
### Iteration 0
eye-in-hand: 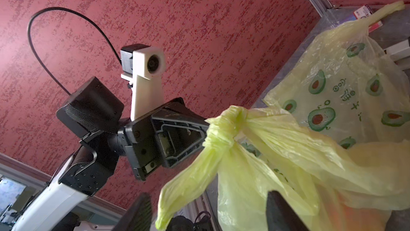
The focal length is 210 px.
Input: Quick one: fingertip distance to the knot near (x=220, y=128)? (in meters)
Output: The separation between the fingertips and the knot near (x=220, y=128) measures 0.100 m.

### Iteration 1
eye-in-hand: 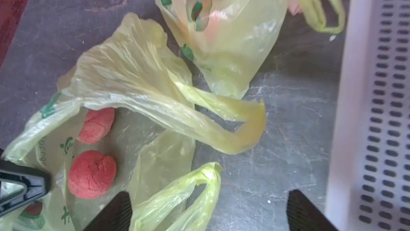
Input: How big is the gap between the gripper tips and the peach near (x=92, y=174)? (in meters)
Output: Straight-line range from the fingertips to the peach near (x=92, y=174): 0.250 m.
